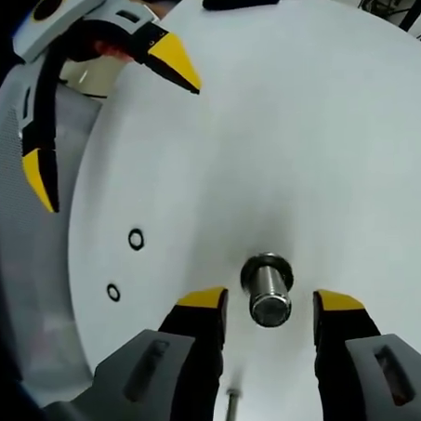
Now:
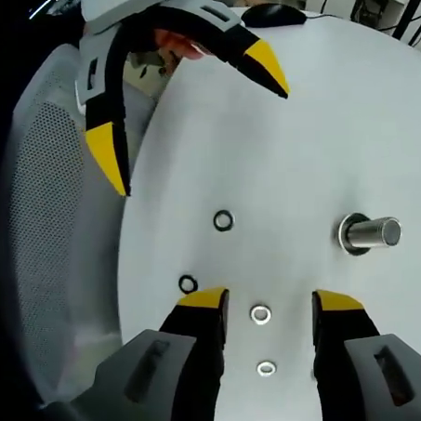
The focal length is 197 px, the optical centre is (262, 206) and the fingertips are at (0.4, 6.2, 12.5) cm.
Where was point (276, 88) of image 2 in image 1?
[186, 85]
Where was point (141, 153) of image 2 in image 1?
[85, 157]
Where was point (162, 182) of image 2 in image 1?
[101, 187]
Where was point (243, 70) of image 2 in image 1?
[155, 68]
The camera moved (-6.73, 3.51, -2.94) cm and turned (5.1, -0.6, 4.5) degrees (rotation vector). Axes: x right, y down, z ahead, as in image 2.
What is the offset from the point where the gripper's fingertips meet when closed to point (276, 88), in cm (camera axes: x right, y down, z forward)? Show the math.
Same point in image 1: (186, 85)
Lens distortion: too large to triangulate
Depth ≈ 13.9 cm
Right of the camera ≈ 1.2 cm
Down from the camera ≈ -9.5 cm
Offset = (right, down, depth) − fingertips = (1.2, -9.5, 13.9) − (0.4, 6.2, 12.5) = (0.8, -15.7, 1.4) cm
If I closed now, would that point be between the fingertips? no
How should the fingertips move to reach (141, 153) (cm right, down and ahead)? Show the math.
Same point in image 1: (85, 157)
Lens distortion: too large to triangulate
Depth ≈ 18.5 cm
Right of the camera ≈ -13.4 cm
Down from the camera ≈ -5.8 cm
Offset = (right, down, depth) − fingertips = (-13.4, -5.8, 18.5) − (0.4, 6.2, 12.5) = (-13.8, -12.0, 6.0) cm
If I closed now, would that point be between the fingertips? no
